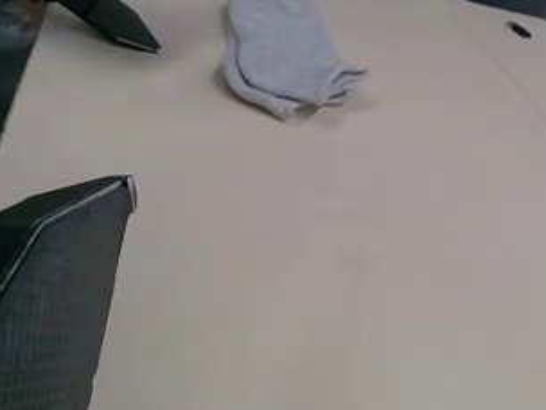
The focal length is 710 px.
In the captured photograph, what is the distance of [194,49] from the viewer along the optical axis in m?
0.47

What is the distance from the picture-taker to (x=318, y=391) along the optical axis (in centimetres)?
26.4

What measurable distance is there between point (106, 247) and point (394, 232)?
27.6 centimetres

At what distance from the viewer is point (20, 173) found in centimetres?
32.7

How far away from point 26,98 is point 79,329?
0.32m

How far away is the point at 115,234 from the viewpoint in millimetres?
101

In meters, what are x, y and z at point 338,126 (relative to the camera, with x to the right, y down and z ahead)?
(0.041, -0.049, 0.438)

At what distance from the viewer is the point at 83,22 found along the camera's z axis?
18.36 inches

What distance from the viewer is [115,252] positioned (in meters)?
0.10

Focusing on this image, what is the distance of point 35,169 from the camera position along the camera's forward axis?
1.089ft

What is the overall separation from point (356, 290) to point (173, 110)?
15.9cm

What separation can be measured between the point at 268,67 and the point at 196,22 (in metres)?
0.08

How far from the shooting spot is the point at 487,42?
2.185 feet

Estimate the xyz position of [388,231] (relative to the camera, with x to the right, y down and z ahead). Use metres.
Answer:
(0.059, 0.013, 0.361)

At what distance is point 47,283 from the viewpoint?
77mm

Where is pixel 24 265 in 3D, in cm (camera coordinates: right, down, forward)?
(-2.4, 0.6, 7.3)

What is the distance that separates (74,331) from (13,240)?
0.049 feet
